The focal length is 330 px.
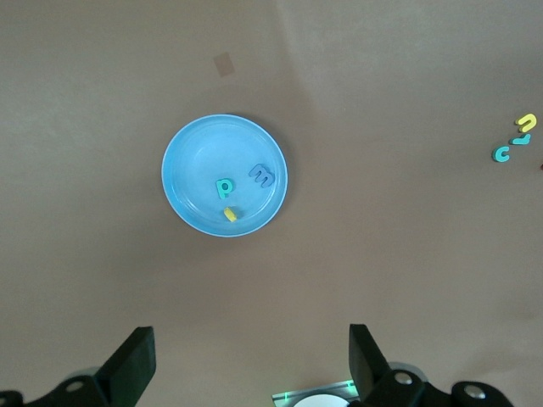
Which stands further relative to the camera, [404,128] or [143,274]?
[143,274]

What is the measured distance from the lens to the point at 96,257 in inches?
23.25

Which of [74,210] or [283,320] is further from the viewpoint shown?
[283,320]

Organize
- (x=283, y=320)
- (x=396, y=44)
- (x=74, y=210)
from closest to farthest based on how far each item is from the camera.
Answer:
(x=396, y=44), (x=74, y=210), (x=283, y=320)

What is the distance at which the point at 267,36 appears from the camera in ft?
1.556

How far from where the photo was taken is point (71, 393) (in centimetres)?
9.9

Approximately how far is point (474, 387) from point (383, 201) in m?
0.478

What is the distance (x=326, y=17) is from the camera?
0.465 meters

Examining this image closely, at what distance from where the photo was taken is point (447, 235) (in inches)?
22.52

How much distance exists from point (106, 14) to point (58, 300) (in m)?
0.508

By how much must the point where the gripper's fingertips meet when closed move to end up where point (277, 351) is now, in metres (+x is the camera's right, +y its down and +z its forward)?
(0.018, 0.226, 0.490)

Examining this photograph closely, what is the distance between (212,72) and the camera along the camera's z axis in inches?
19.28

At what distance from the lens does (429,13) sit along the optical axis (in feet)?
1.520

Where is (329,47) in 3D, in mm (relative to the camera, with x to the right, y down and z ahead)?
(81, -234, 478)

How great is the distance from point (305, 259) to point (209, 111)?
299 millimetres

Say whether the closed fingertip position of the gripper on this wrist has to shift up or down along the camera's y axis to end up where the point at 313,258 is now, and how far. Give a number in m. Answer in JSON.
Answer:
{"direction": "down", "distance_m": 0.029}

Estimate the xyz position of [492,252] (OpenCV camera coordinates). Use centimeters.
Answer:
(39.0, 8.1, 58.2)

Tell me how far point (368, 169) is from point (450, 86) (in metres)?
0.171

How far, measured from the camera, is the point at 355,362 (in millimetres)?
136

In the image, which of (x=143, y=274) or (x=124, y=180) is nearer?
(x=124, y=180)

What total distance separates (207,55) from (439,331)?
647 millimetres

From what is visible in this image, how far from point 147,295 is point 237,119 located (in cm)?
37.1

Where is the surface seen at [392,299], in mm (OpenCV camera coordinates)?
(222, 174, 615)

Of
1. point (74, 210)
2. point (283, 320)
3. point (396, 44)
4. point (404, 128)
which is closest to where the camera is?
point (396, 44)

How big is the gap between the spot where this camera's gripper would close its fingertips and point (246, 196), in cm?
39.2

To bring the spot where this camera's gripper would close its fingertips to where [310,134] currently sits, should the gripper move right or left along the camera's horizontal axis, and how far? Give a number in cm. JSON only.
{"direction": "right", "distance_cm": 6.7}

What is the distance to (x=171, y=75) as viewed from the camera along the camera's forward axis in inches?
19.35
